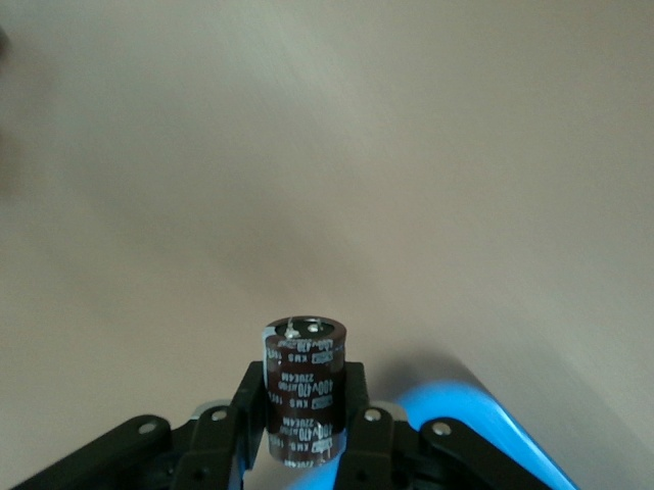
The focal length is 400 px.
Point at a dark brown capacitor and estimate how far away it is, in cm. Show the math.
Location: (304, 388)
Edge pixels: (304, 316), (304, 467)
Size in pixels = 467 - 316 = 151 px
True size ≈ 5.2 cm
Distance from the camera = focal length · true size / size in pixels = 400 · 5.2 / 151 = 13.8 cm
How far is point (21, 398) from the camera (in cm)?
29.8
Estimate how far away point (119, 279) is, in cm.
27.9
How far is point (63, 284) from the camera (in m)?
0.287
